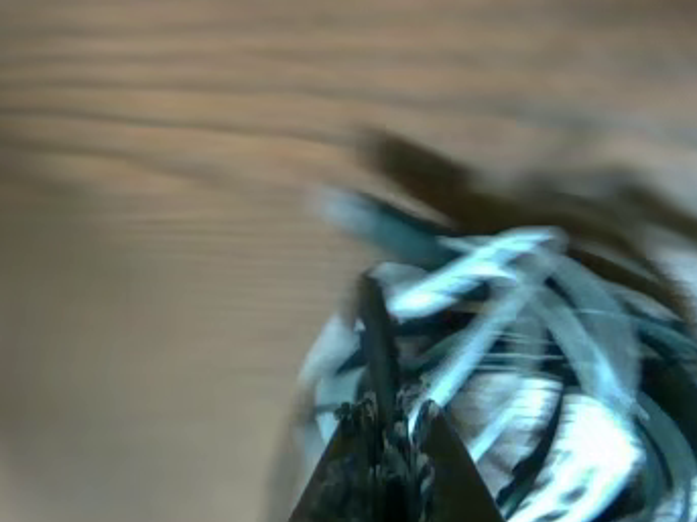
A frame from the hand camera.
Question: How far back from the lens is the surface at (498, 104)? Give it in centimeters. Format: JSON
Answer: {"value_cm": 19.0}

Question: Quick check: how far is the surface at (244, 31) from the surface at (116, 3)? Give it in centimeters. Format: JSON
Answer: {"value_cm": 6.3}

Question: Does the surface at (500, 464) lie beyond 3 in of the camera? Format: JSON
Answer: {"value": true}

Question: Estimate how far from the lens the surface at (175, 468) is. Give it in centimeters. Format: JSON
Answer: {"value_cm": 30.7}

